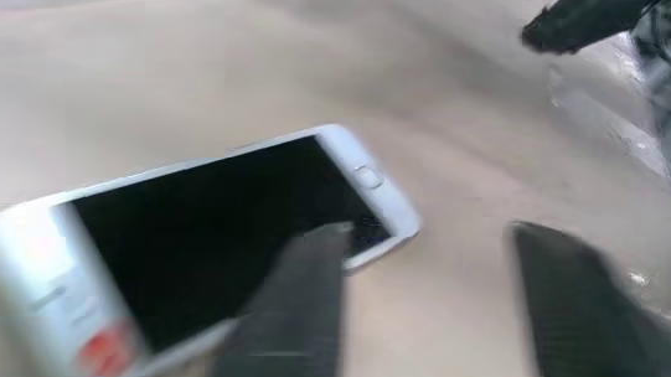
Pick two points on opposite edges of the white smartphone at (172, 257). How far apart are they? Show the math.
Physical span ≈ 12.0 cm
Edge pixels: (13, 321), (384, 173)
Span in pixels = √((384 − 13)² + (321 − 173)²) = 399 px
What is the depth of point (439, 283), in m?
0.17
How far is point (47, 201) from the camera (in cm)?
12.6
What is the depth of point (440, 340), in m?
0.15
